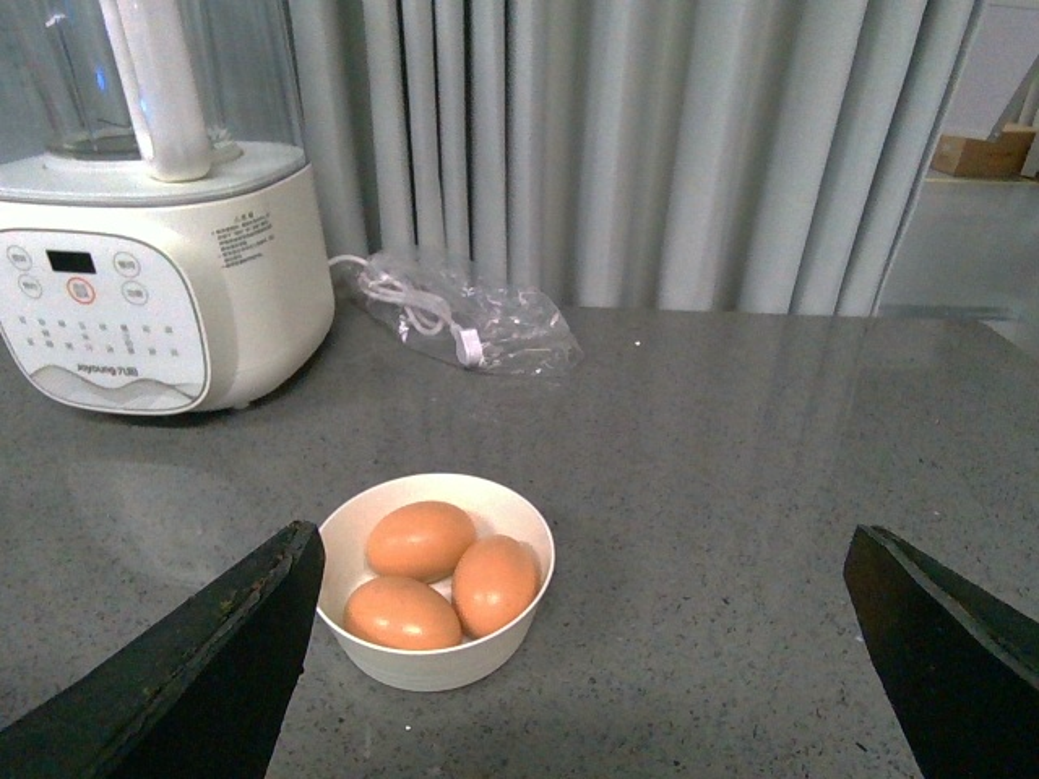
Before the grasp: does the smooth orange-brown egg at column 395, row 612 fit within a 80mm grip aperture? -> Yes.
How long is the smooth orange-brown egg at column 395, row 612, measured along its longest visible side? Roughly is fine. -> Around 53mm, longest side.
closer to camera: the smooth orange-brown egg at column 395, row 612 or the bowl at column 499, row 510? -> Should be the smooth orange-brown egg.
